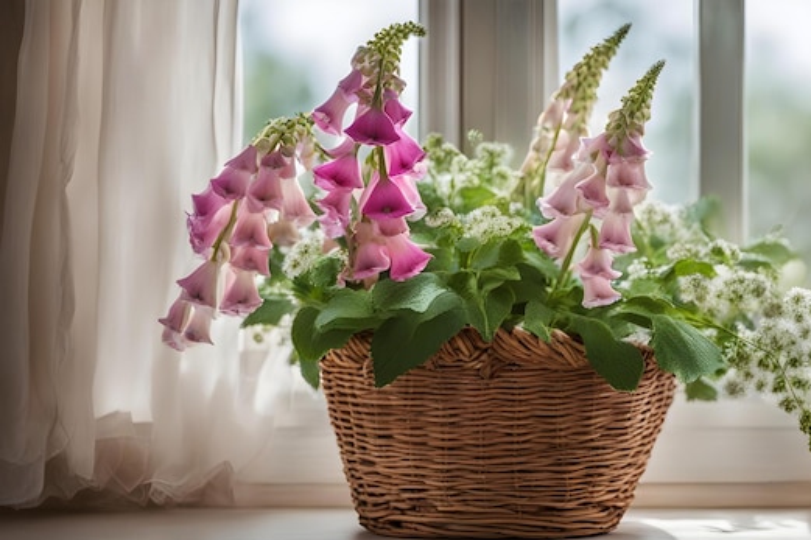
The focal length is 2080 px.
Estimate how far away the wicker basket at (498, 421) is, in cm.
166.5
